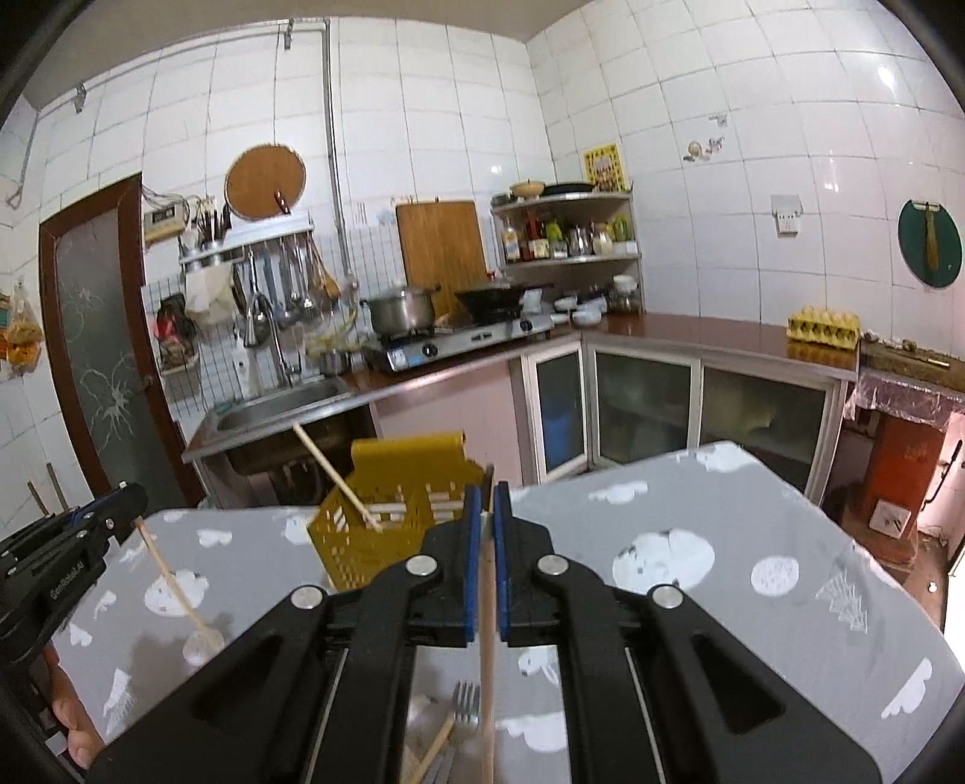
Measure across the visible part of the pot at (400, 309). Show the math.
True size: about 17.8 cm
Edges: (398, 285), (409, 332)
Apparent size = sqrt((409 - 398)^2 + (332 - 285)^2) = 48 px
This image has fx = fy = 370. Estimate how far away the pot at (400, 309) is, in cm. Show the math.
Distance from the camera = focal length * true size / apparent size = 370 * 17.8 / 48 = 137.2 cm
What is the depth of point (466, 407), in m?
1.355
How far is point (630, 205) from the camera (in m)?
1.679
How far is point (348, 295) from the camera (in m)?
1.489
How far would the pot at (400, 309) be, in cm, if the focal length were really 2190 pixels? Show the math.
Distance from the camera = focal length * true size / apparent size = 2190 * 17.8 / 48 = 812.1 cm
